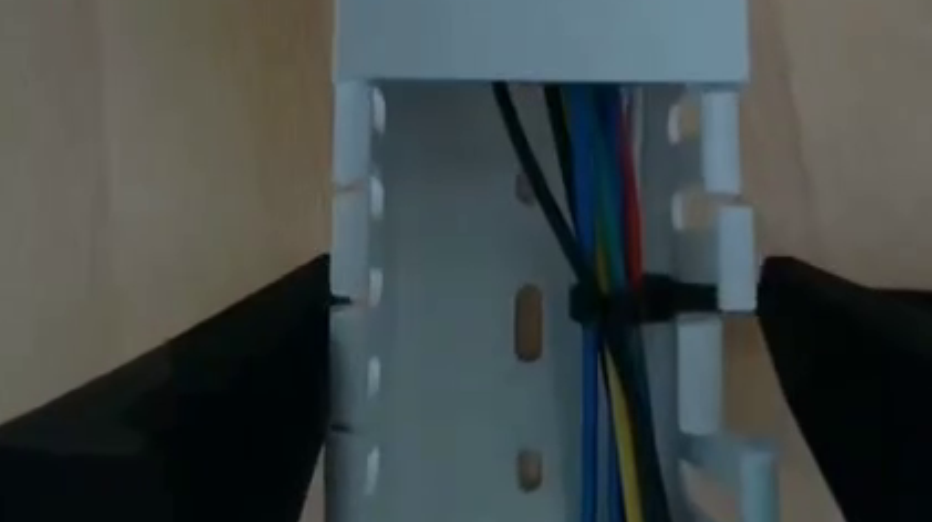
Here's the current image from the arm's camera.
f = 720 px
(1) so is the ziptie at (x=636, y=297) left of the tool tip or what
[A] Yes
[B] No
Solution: B
